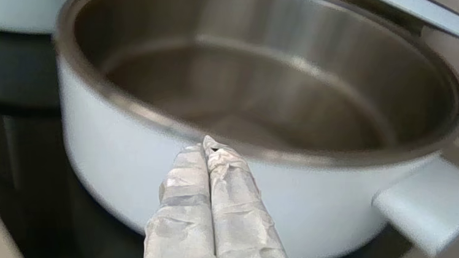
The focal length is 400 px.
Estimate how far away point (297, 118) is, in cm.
43.5
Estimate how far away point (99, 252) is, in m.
0.288
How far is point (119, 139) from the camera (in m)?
0.253
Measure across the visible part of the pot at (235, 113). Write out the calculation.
Physical size ≈ 26.2 cm
Edges: (59, 75), (440, 158)
Apparent size = √((440 - 59)² + (158 - 75)²) = 390 px
